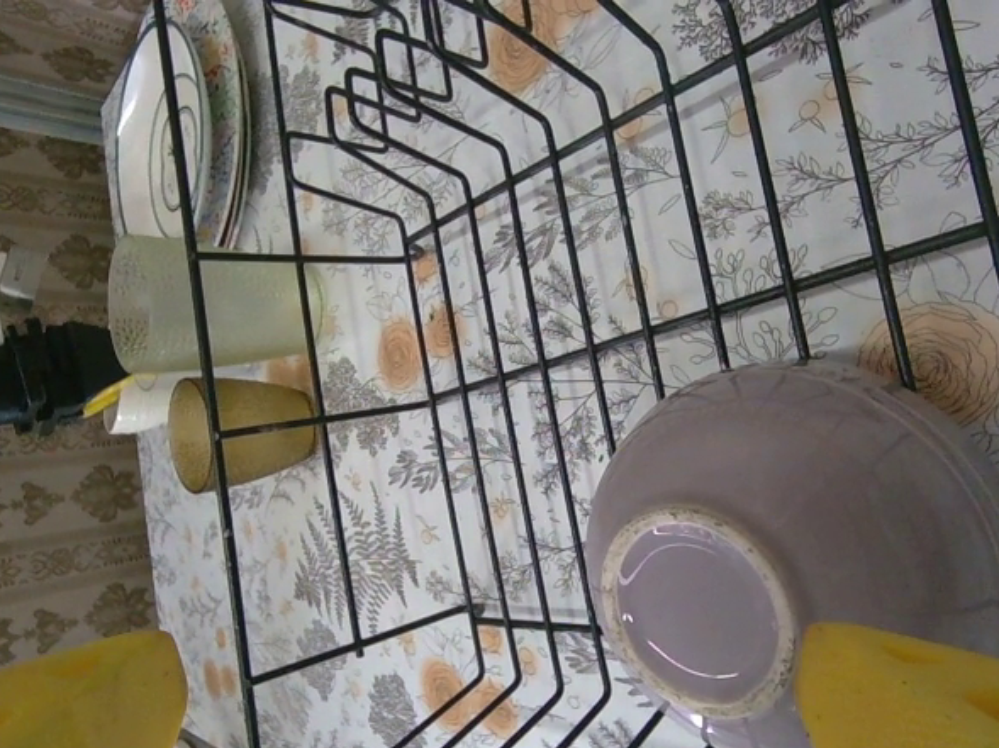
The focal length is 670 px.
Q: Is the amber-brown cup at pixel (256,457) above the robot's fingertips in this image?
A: yes
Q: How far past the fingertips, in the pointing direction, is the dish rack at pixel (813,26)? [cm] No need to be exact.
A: 17 cm
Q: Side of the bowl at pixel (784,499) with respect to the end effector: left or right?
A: right
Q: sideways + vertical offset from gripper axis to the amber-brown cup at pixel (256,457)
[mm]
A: left by 140 mm, then down by 132 mm
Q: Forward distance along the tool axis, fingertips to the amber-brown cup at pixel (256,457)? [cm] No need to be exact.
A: 29 cm
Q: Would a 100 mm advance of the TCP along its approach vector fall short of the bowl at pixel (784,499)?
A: no
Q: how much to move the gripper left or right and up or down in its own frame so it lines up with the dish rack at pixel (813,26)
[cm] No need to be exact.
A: right by 11 cm, then up by 9 cm
